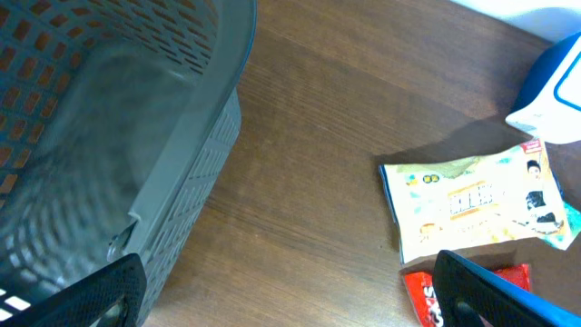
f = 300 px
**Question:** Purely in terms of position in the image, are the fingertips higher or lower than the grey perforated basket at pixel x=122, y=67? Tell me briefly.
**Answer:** The fingertips are lower in the image.

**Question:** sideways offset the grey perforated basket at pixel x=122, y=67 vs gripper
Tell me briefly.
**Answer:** 23.4 cm to the left or so.

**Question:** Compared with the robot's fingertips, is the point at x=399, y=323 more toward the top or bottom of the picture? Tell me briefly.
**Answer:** The point at x=399, y=323 is nearer the bottom of the picture than the robot's fingertips.

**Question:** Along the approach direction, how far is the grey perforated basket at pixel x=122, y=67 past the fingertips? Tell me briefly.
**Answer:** 34.9 cm forward.

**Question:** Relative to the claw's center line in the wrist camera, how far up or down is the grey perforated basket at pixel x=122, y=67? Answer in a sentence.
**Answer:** Offset is 1.5 cm up.

